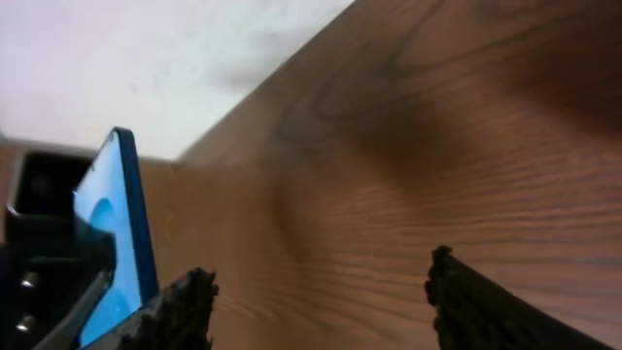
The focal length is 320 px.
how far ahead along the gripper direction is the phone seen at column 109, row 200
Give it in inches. 2.5 in in the pointing direction.
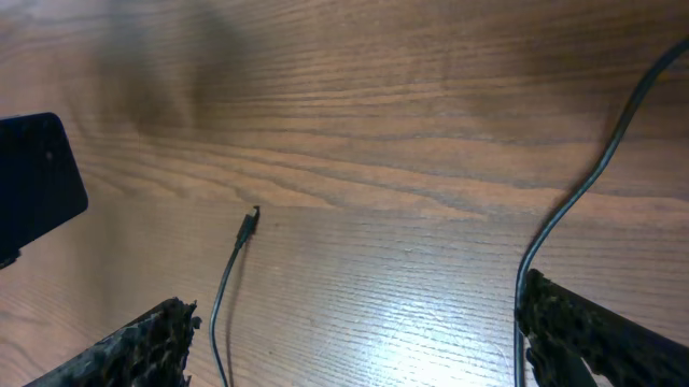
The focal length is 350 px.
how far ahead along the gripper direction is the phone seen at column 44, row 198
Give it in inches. 4.9 in in the pointing direction.
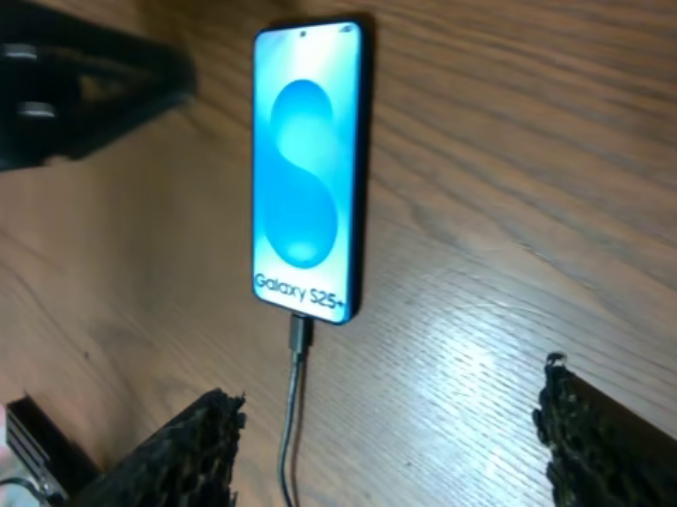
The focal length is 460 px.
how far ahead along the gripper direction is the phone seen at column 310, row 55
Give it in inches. 7.2 in in the pointing direction.
